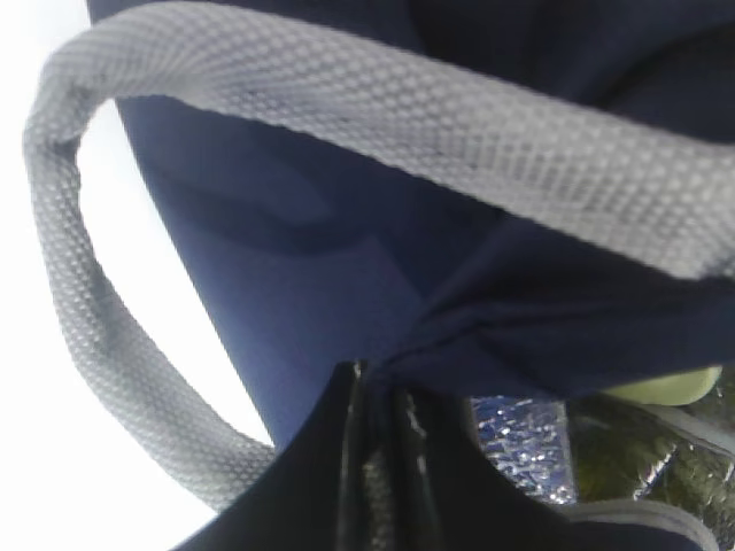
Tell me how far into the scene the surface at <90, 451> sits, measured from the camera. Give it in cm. 20.4
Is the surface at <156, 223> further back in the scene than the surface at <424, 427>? yes
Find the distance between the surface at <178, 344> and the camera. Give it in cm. 21.1
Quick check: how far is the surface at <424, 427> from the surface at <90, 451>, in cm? 16.2
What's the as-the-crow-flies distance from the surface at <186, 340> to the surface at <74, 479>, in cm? 6.1
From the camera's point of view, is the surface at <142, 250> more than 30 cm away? no
